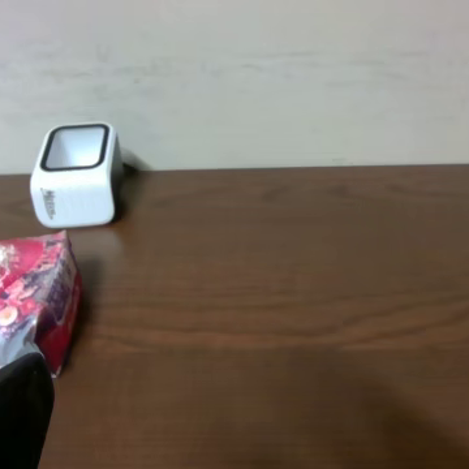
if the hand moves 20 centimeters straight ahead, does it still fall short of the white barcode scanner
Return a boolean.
true
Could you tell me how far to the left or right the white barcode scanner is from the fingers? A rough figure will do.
left 20 centimeters
